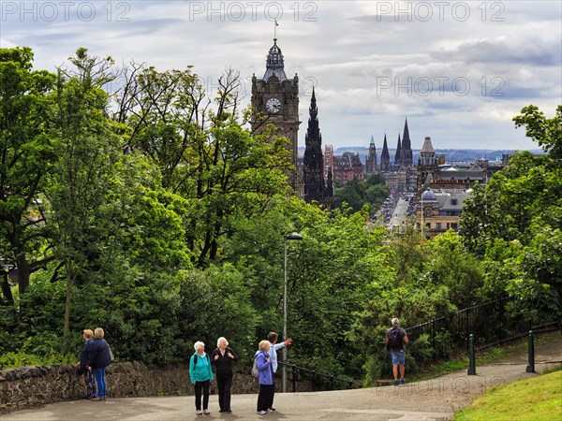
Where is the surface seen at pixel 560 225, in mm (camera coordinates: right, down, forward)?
(9094, 503, 30859)

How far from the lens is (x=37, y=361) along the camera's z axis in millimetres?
22031

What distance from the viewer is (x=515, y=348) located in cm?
2847

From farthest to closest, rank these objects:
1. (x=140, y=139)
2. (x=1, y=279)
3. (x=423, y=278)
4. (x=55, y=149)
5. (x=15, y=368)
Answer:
(x=140, y=139), (x=423, y=278), (x=1, y=279), (x=55, y=149), (x=15, y=368)

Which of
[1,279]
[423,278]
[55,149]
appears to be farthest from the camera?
[423,278]

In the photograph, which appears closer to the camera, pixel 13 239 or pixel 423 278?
pixel 13 239

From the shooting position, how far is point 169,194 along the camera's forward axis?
35312mm

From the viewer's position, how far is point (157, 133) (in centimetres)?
4522

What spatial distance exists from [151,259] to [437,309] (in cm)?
960

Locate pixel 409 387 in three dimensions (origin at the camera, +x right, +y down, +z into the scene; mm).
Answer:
(3061, 4218, 22547)

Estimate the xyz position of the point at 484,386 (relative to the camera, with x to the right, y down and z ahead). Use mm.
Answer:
(4650, 4030, 21656)

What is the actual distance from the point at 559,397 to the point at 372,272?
23099 millimetres

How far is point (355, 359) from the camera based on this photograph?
106 feet

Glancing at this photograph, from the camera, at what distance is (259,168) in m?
46.7

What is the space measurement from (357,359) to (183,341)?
7.16 m

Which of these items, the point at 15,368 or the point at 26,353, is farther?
the point at 26,353

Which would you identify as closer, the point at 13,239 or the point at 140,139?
the point at 13,239

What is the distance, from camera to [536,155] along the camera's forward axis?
38.7 m

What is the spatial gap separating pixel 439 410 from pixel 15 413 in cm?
851

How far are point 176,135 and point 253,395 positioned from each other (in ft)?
76.7

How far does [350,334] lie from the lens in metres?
27.1

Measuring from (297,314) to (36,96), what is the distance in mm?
13254

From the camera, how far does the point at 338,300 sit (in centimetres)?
3762
